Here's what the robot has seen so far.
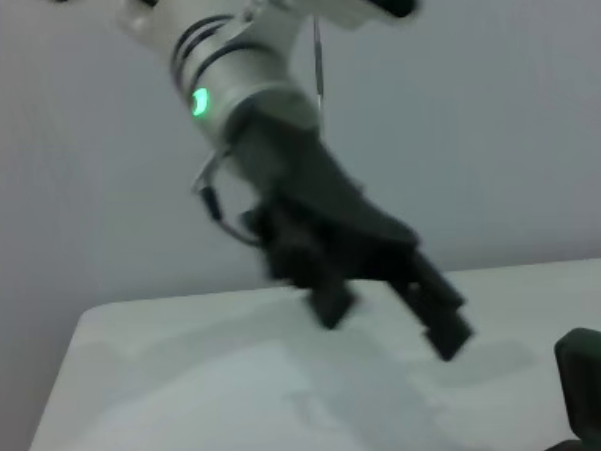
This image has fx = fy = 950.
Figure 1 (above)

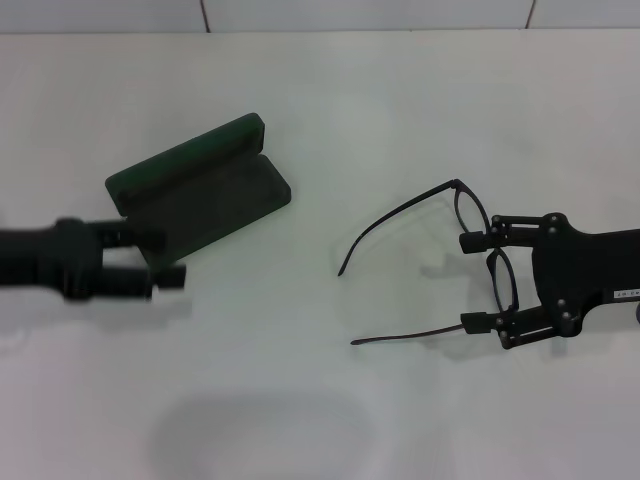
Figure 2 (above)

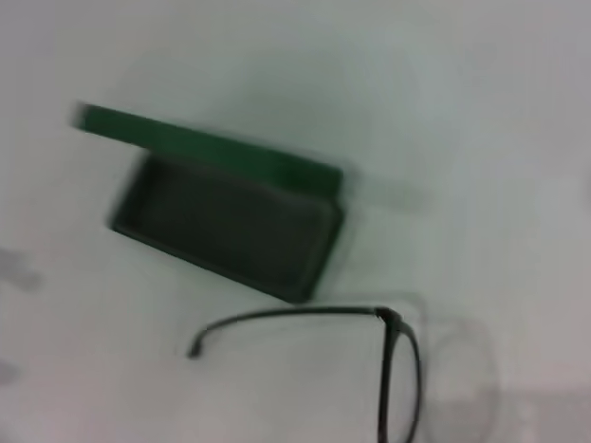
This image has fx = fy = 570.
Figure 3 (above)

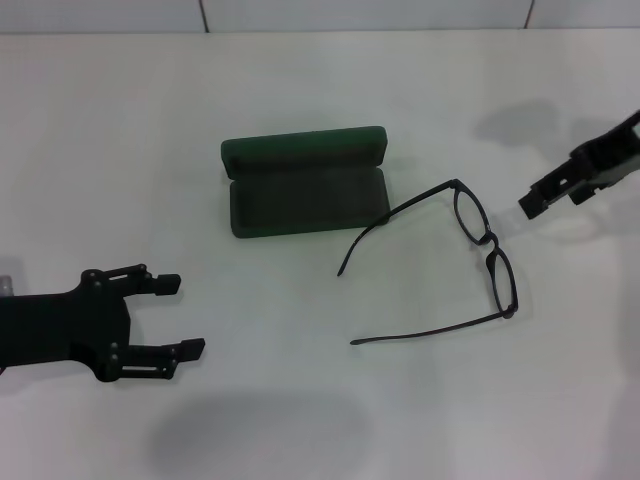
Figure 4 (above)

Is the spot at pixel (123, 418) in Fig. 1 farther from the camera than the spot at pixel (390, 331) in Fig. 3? yes
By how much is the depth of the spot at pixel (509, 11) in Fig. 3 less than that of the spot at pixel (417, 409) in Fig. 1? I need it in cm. 25 cm
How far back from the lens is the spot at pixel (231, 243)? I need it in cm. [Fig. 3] 35 cm
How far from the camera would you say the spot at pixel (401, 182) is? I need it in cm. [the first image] 83 cm
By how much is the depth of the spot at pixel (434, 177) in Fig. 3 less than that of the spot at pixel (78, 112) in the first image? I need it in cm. 45 cm
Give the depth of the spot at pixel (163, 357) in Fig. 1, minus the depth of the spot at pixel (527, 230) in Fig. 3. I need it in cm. 39 cm
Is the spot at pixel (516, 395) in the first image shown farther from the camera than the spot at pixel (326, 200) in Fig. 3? yes
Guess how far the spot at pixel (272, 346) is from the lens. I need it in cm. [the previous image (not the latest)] 33 cm
